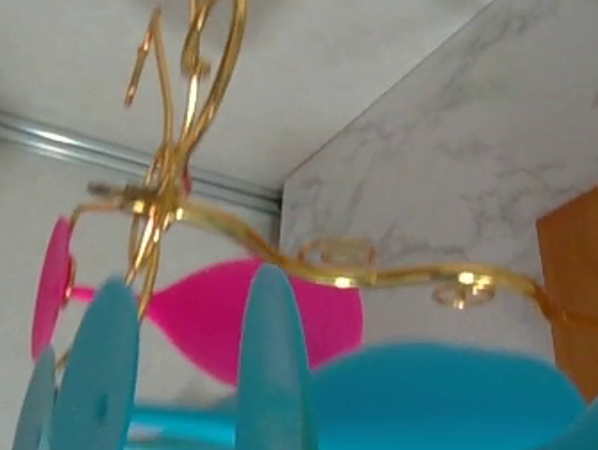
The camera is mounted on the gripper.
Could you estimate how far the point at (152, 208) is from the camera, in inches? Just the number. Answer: 11.5
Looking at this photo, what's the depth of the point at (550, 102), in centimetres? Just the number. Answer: 56.5
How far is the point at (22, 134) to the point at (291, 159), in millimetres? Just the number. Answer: 362
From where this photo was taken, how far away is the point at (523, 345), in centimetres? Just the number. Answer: 52.7
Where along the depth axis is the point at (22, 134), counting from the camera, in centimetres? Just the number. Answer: 93.3
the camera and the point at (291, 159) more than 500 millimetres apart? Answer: Yep.
